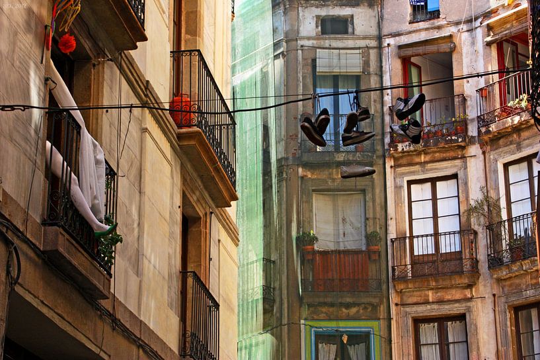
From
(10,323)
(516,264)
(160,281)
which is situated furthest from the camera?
(516,264)

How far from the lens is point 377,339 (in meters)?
26.6

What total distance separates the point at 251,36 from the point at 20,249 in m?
19.1

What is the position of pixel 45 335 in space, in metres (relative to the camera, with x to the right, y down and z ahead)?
(-1.89, 1.31, 9.48)

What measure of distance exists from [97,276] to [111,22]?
277 centimetres

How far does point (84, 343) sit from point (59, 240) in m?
1.30

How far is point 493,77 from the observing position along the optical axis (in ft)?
89.7

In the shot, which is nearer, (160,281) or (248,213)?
(160,281)

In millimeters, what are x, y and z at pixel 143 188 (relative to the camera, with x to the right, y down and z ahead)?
(-1378, 97, 12289)

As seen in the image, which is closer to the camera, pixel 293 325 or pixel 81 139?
pixel 81 139

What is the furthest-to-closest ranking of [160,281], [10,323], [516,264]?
[516,264] → [160,281] → [10,323]

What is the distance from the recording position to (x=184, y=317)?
14.1 meters

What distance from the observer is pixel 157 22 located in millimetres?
13555

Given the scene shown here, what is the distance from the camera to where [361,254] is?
2712 centimetres

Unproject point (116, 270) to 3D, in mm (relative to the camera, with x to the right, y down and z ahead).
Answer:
(-1511, 889, 11094)

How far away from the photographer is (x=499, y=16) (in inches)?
1067

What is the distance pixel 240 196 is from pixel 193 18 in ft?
33.3

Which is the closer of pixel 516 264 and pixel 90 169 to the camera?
pixel 90 169

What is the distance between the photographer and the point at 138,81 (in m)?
12.4

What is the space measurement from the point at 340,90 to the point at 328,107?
0.52 metres

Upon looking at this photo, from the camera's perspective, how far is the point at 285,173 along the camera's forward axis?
1085 inches

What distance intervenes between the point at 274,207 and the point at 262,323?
286 centimetres

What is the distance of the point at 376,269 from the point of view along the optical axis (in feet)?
88.1
